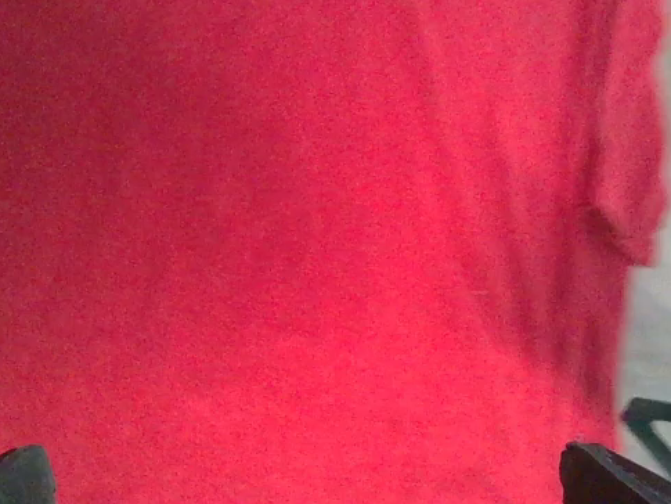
please estimate depth for the surface at [92, 243]
Use cm.
Answer: 14.3
Is it the case that the surface at [181, 374] is closer to the camera than the surface at [385, 349]?
Answer: Yes.
Check whether the distance from the camera to the surface at [513, 79] exceeds 10 cm.
Answer: Yes.
what is distance between the surface at [364, 274] and the surface at [417, 330]
Use cm.
Answer: 4.1
please estimate depth for the surface at [347, 305]
Use cm.
Answer: 20.7
How far away from the viewer does the surface at [364, 274] sit in cm?
Answer: 21.3
I need the actual distance from the surface at [513, 79] to the surface at [347, 305], not the on-screen one. Use cm.
Answer: 15.8
